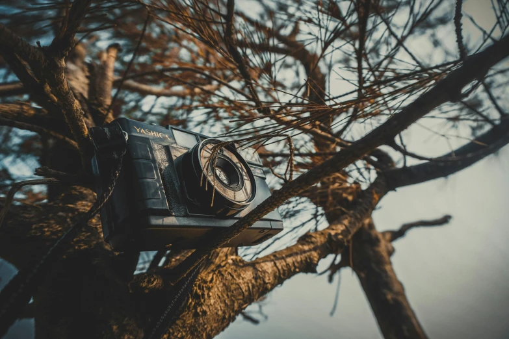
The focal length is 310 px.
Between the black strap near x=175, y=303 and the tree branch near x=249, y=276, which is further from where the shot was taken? The tree branch is the more distant one.
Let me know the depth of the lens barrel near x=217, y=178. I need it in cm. Roughly 21.2 centimeters from the viewpoint.
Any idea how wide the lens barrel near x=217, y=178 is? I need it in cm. I'd estimate 5.6 centimeters.
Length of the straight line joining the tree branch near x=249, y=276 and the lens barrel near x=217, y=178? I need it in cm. I'd say 10.6 centimeters.
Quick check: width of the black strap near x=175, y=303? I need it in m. It measures about 0.009 meters.
